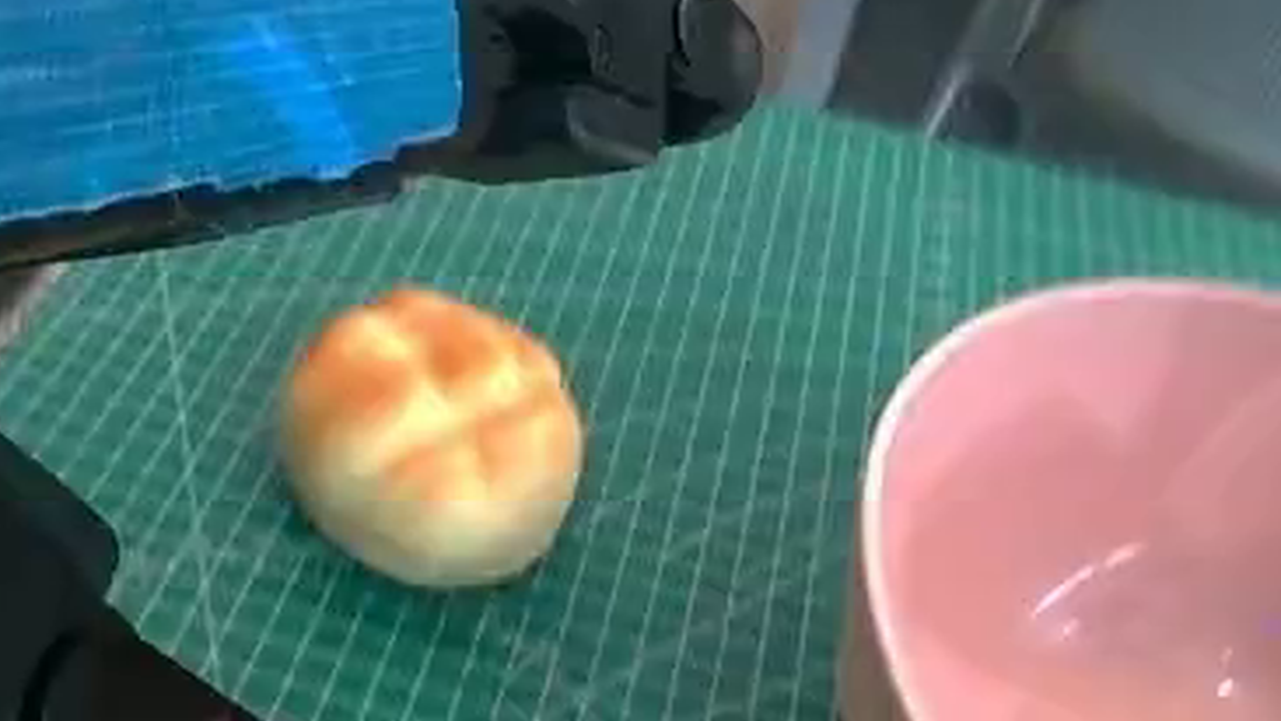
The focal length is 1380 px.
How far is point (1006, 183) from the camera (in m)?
0.494
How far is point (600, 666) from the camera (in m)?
0.330
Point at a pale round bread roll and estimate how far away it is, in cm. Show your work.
Pixel: (432, 439)
Edge pixels: (289, 385), (572, 498)
Span in pixels = √((572 − 289)² + (498 − 385)²) = 305 px
True span ≈ 7.4 cm
Depth = focal length × true span ÷ span in pixels = 1380 × 7.4 ÷ 305 = 33.5 cm
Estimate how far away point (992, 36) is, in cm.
113.7
